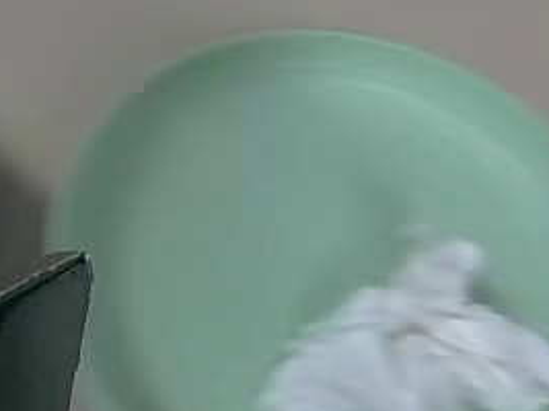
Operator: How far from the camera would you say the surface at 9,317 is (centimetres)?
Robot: 7.7
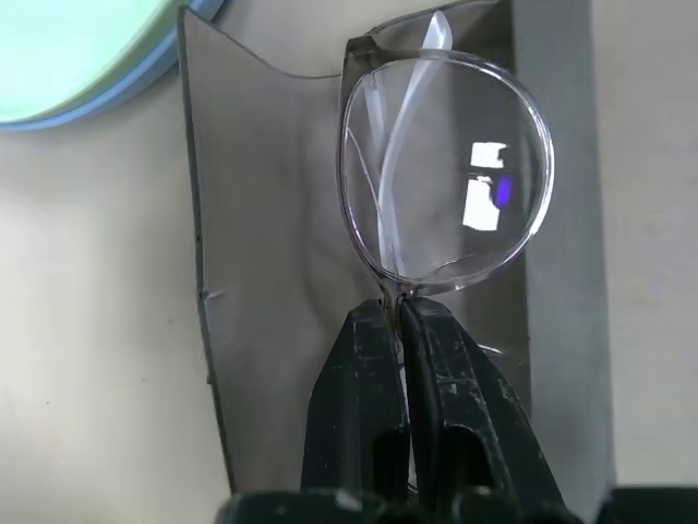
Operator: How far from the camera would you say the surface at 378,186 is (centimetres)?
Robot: 11.3
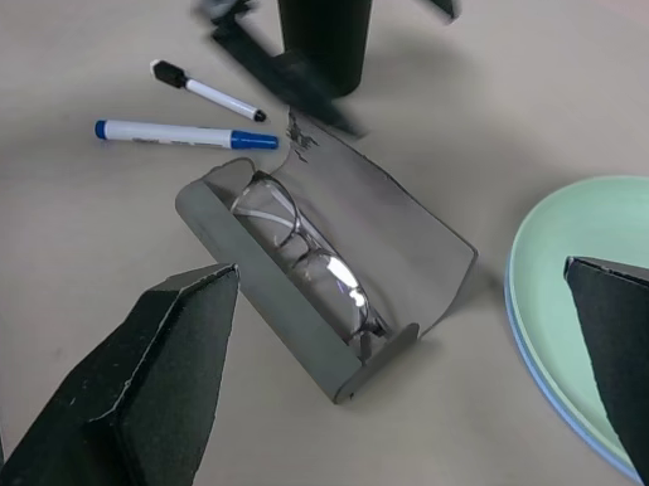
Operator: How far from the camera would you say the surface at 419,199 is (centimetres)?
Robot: 31.6
